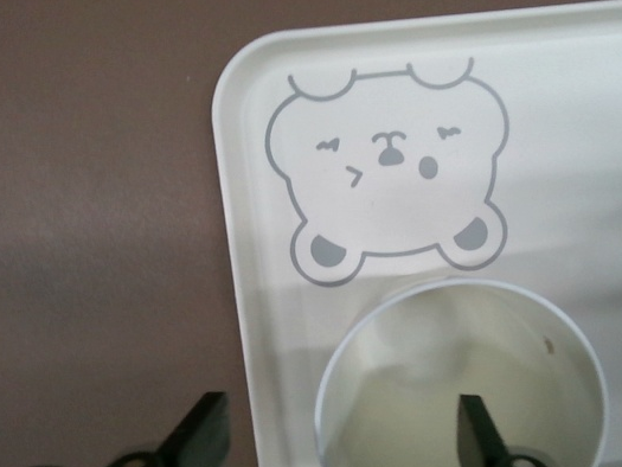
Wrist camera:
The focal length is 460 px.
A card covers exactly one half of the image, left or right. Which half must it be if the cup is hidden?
Right
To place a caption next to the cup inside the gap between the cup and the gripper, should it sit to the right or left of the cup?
Left
